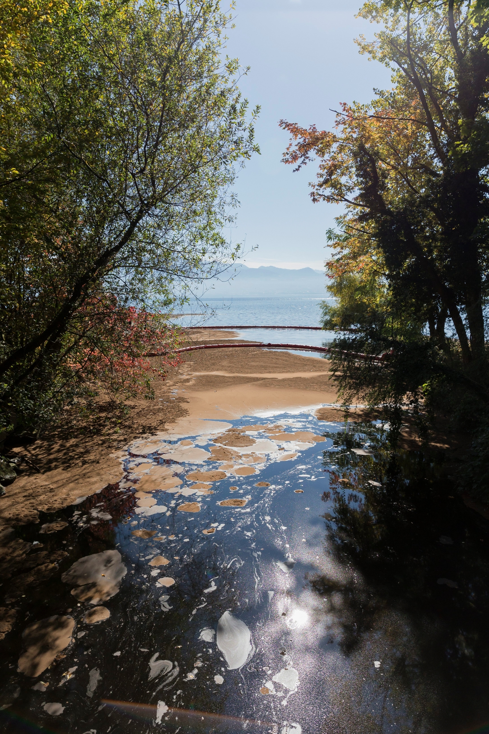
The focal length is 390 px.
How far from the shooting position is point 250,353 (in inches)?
648

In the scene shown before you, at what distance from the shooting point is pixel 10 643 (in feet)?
9.66

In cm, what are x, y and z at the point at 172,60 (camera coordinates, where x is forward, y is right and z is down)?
(504, -94, -399)

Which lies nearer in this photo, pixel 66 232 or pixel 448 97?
pixel 66 232

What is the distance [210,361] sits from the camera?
48.4ft

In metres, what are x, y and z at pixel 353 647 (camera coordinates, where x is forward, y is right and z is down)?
(2.93, 0.82, 2.12)

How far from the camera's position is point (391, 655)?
9.34ft

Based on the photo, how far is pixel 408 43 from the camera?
25.5 ft

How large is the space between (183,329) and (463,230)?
536 centimetres

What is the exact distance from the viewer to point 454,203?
7.16 metres

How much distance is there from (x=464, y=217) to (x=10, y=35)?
716 cm

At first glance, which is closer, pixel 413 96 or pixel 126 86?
pixel 126 86

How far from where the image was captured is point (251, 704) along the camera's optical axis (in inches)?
99.3

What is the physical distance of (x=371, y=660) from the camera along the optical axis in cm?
281

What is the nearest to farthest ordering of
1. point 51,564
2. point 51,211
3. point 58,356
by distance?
point 51,564 → point 51,211 → point 58,356

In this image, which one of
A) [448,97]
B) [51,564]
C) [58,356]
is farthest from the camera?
[448,97]

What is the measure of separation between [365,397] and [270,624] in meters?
5.27

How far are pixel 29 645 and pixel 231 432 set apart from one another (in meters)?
4.98

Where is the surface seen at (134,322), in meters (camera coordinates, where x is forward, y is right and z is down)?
(5.88, -1.66, -0.68)

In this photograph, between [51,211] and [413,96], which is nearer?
[51,211]

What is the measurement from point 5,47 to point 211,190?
2.78 m

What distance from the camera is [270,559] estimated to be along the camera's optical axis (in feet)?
13.1

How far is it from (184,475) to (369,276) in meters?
8.58
